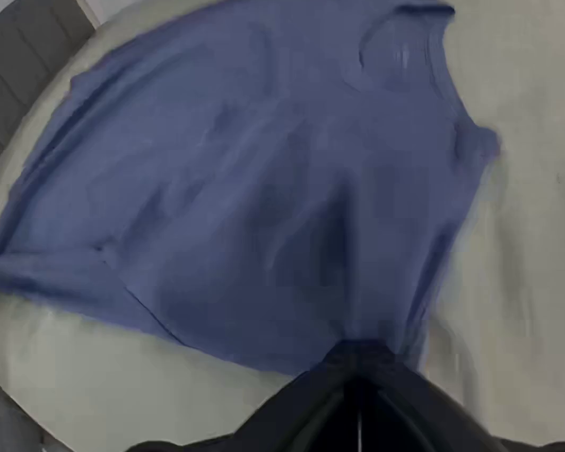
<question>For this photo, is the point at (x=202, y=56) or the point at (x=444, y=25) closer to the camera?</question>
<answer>point at (x=444, y=25)</answer>
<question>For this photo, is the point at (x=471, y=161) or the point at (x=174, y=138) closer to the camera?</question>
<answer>point at (x=471, y=161)</answer>
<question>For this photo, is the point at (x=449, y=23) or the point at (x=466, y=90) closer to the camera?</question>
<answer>point at (x=466, y=90)</answer>
